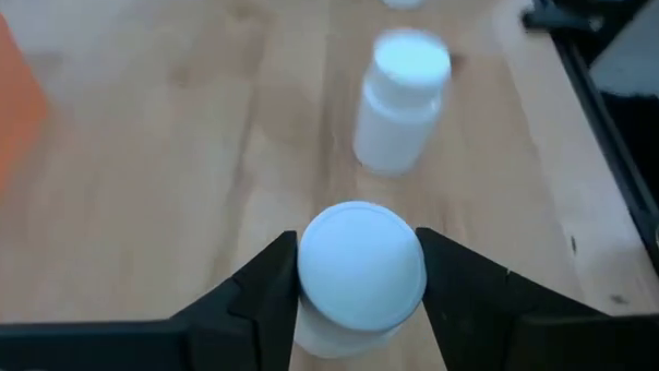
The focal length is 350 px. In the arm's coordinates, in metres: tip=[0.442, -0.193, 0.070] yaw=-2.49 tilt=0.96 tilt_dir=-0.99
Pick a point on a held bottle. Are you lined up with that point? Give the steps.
Held bottle: pixel (359, 265)
Going straight down, the gripper lands at: (354, 240)
Error right in the picture ≈ -0.001 m
Error up in the picture ≈ -0.011 m
Picture right, in the arm's axes = (cos(yaw), sin(yaw)) = (cos(-2.49), sin(-2.49)) = (-0.795, -0.606)
Picture up, in the arm's axes = (-sin(yaw), cos(yaw)) = (0.606, -0.795)
Move = error right · picture right + error up · picture up = -0.001 · (-0.795, -0.606) + (-0.011) · (0.606, -0.795) = (-0.006, 0.009) m
New position = tip + move = (0.442, -0.193) + (-0.006, 0.009) = (0.436, -0.184) m
Length of the move = √((-0.006)² + 0.009²) = 0.011 m
Lined up (within 0.02 m)? 0.011 < 0.02, so yes
